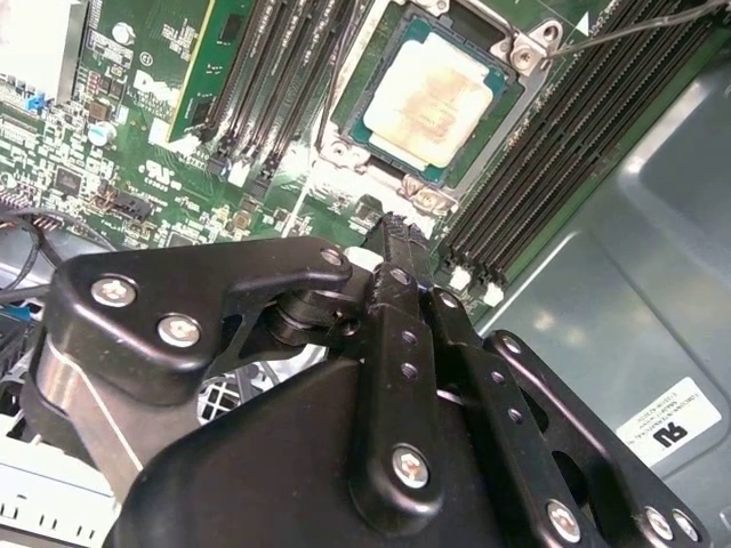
which one closer to camera, the cpu near (432, 96) or the spot at pixel (201, 39)?
=> The spot at pixel (201, 39).
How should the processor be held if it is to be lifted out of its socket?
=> Gently, by its edges
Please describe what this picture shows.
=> A black robotic gripper is positioned over the inside of a computer, where a green circuit board holds a processor with memory slots on either side.
the depth at the green motherboard near (171, 137)? No need to be exact.
=> Approximately 7 in.
the depth at the spot at pixel (470, 362)? No need to be exact.
=> Approximately 4 in.
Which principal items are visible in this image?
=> Gripper, circuit board, processor, memory slots, cables, metal casing, white label
